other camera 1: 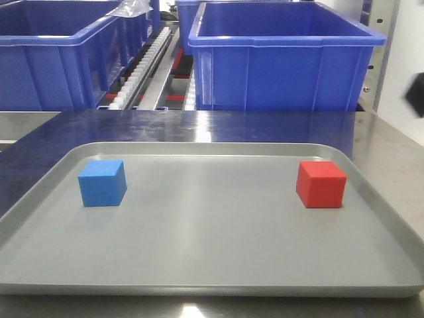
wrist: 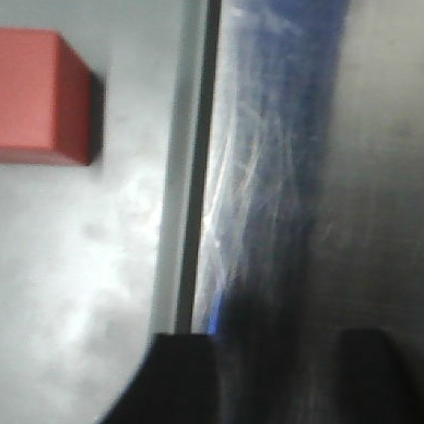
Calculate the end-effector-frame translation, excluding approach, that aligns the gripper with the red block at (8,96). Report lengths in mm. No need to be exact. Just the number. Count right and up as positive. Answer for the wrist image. (-69, 50)
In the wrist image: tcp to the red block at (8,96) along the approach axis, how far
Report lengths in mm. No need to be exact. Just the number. 45
